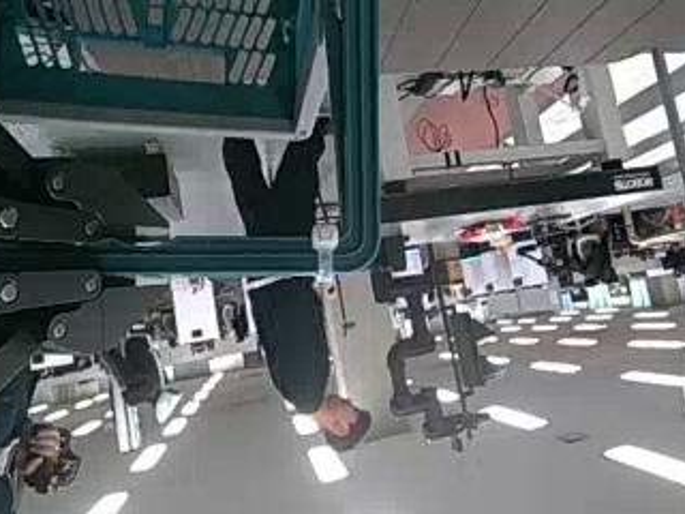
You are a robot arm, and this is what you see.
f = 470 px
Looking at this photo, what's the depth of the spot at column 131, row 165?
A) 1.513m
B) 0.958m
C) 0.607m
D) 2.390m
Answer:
D
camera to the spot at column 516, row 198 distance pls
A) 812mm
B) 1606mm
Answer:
B
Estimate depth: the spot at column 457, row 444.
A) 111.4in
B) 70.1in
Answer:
B
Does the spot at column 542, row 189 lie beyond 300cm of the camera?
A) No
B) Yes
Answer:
A
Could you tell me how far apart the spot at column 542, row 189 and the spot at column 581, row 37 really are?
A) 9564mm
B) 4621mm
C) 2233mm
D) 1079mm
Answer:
D
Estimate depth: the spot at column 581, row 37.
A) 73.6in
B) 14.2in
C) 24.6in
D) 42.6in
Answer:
C
